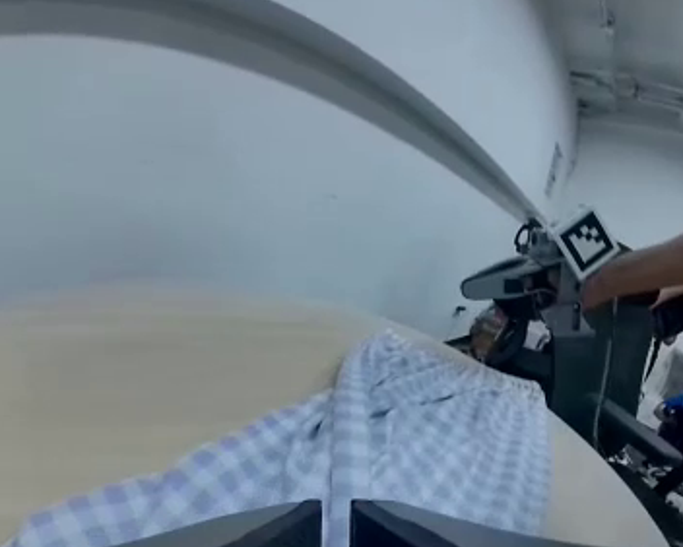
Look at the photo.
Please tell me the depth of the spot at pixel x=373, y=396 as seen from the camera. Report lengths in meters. 0.292 m
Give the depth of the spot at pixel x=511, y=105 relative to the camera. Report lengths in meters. 1.752 m
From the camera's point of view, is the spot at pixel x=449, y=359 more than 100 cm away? no
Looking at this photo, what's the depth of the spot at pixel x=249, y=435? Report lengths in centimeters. 20.3 cm
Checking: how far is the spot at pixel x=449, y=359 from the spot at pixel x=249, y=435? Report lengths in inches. 13.4 in
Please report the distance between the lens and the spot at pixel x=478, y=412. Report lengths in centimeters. 30.3 cm
